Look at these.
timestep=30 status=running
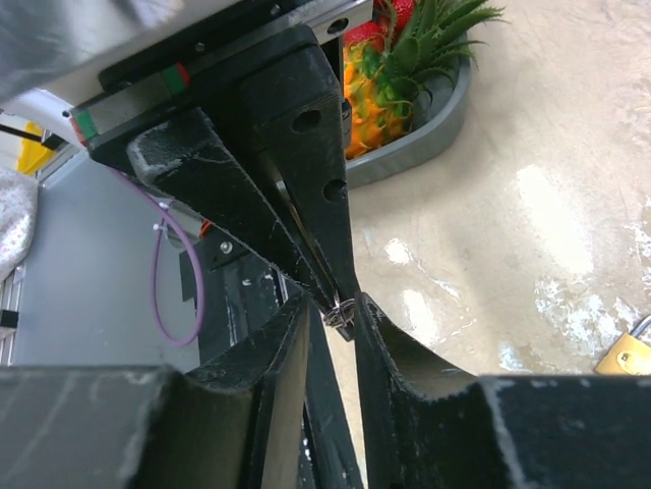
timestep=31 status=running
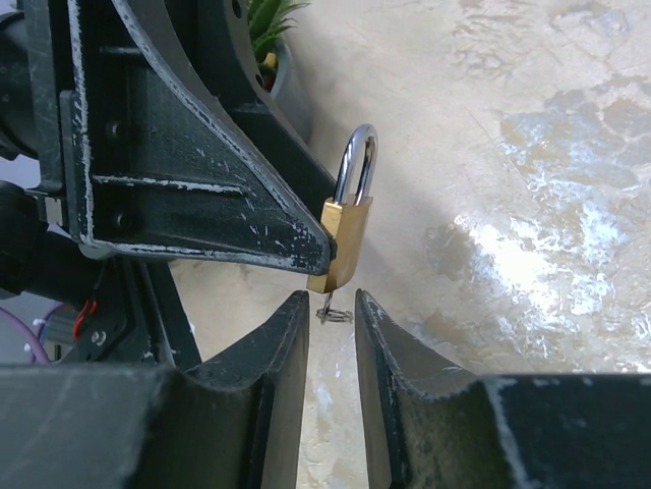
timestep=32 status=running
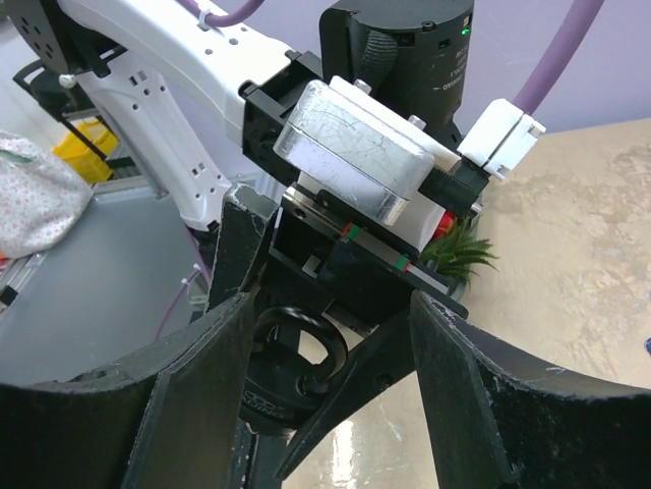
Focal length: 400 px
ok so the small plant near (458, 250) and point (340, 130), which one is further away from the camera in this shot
small plant near (458, 250)
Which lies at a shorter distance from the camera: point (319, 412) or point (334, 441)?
point (319, 412)
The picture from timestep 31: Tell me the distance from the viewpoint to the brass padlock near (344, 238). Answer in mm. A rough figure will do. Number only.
133
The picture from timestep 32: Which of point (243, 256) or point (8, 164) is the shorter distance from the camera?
point (243, 256)
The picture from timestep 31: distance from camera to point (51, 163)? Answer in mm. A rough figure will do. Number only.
131
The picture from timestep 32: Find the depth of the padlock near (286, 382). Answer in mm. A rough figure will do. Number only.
189
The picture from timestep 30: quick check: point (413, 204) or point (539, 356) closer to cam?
point (539, 356)
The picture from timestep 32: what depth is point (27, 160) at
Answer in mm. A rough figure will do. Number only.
737
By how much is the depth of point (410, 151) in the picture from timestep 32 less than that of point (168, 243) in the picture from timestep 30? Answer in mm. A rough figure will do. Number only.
412
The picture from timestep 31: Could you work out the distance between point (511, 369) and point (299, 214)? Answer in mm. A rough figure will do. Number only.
131
